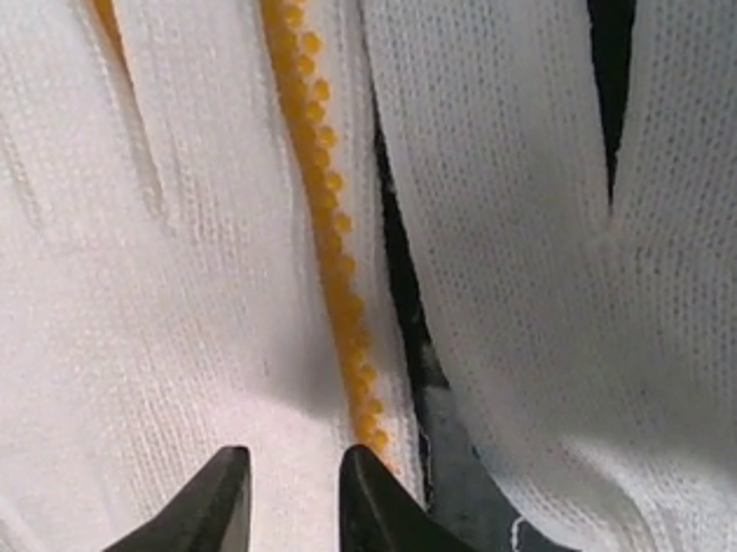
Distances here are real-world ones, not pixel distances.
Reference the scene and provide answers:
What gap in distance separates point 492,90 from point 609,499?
65 mm

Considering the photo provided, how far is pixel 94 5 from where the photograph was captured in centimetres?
14.0

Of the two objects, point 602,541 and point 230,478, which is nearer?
point 230,478

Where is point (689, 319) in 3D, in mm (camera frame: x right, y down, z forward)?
(43, 6, 125)

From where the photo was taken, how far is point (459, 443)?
0.16 m

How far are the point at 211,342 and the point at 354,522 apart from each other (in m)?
0.06

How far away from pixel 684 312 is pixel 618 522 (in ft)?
0.12

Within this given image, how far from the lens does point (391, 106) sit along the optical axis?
0.428 ft

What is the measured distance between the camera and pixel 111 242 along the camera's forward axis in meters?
0.16

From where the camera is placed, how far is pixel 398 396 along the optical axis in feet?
0.51

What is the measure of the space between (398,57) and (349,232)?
2.8cm

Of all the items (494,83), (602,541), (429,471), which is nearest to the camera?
(494,83)

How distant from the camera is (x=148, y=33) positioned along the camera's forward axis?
0.431 feet

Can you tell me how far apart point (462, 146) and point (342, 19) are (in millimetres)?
23

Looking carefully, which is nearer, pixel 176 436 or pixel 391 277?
pixel 391 277

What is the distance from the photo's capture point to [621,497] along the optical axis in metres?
0.14

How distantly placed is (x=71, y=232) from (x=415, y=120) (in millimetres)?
67

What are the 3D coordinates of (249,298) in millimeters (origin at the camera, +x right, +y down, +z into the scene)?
(-20, 4, 151)

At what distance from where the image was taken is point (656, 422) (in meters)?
0.14

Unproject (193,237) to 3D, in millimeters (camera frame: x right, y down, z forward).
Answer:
(-29, -6, 149)

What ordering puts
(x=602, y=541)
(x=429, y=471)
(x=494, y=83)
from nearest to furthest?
(x=494, y=83) < (x=602, y=541) < (x=429, y=471)

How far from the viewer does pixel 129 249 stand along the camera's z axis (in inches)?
6.13

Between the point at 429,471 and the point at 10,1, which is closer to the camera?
the point at 10,1
